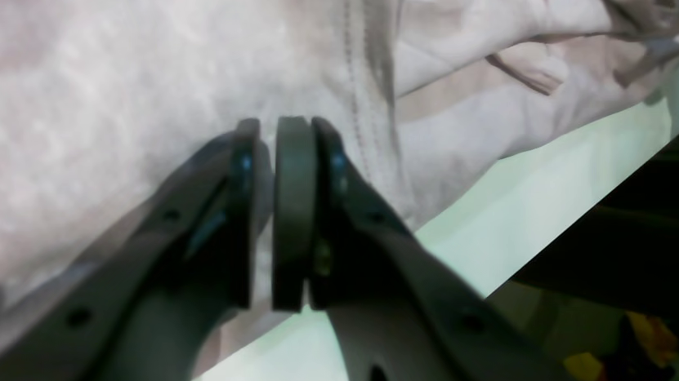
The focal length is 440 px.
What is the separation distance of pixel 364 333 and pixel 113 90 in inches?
2.86

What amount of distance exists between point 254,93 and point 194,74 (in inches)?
0.65

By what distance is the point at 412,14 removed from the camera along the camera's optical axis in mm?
152

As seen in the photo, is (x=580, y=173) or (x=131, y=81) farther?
(x=580, y=173)

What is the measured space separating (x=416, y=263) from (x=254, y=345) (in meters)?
0.10

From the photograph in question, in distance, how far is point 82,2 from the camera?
8.5 centimetres

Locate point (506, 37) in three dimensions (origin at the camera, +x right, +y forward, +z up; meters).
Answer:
(0.064, 0.180, 0.060)

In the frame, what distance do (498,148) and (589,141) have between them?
11.3 centimetres

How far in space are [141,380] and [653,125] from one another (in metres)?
0.37

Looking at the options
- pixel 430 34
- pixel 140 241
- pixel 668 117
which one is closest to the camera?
pixel 140 241

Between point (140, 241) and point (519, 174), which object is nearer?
point (140, 241)

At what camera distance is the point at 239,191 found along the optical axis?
89mm

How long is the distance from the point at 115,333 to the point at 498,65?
192 mm

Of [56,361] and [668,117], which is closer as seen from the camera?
[56,361]

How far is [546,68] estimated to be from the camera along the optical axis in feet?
0.69

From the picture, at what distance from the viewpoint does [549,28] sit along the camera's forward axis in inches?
7.52

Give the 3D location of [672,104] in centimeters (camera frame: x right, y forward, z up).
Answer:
(23.9, 34.7, 6.3)

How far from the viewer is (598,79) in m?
0.23

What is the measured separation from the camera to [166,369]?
7.5 centimetres

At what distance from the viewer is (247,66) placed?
110 mm

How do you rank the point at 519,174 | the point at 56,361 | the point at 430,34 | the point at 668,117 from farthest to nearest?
1. the point at 668,117
2. the point at 519,174
3. the point at 430,34
4. the point at 56,361

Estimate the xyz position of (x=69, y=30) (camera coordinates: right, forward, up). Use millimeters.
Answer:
(-56, 84, 33)

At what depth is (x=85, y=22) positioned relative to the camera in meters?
0.09
